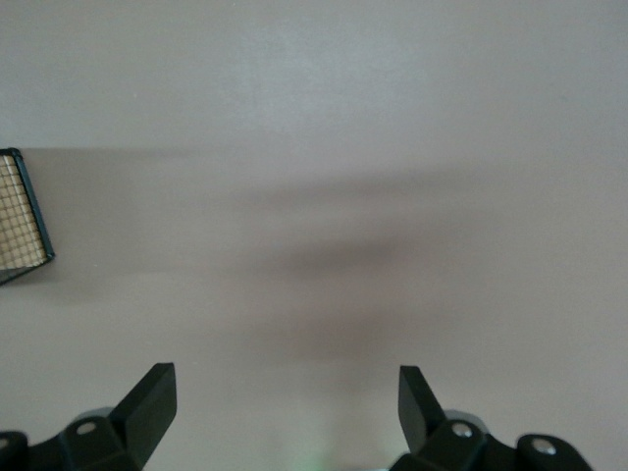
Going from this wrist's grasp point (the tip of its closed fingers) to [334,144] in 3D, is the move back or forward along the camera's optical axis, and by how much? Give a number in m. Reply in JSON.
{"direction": "forward", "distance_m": 0.318}

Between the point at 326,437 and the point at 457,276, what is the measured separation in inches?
13.11

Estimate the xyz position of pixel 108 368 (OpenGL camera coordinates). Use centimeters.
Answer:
(-32.4, -20.5, -58.6)

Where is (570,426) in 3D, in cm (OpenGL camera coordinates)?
(39.7, -29.6, -58.7)

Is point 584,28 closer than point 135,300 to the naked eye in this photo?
Yes

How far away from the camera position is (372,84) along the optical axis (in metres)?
0.461

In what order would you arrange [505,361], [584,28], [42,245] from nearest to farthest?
1. [584,28]
2. [42,245]
3. [505,361]

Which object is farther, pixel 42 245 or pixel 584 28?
pixel 42 245

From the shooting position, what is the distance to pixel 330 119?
473mm

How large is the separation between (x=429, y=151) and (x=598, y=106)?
0.208 m

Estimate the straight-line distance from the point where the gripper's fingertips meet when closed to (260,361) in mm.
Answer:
435

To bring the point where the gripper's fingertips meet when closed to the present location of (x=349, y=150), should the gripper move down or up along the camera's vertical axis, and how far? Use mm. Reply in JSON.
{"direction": "up", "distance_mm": 170}

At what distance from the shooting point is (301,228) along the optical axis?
0.513 meters

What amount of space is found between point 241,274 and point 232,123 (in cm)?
20.4

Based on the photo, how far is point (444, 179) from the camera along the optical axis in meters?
0.489

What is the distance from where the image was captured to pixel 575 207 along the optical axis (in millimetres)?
494

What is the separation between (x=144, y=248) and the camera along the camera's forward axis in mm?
530

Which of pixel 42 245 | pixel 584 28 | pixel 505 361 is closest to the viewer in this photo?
pixel 584 28

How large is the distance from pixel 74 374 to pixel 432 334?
55.6 cm

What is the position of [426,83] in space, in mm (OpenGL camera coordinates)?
(133, 186, -458)

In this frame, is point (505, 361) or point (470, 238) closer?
point (470, 238)

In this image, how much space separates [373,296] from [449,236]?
0.437 feet

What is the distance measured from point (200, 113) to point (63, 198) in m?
0.228

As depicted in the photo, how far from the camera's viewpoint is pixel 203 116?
478 mm

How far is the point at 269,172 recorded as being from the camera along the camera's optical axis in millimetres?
494

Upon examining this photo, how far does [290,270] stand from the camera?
1.740 ft

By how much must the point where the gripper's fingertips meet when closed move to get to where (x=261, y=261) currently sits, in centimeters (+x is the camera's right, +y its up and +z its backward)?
(-6.6, 2.6, -36.4)
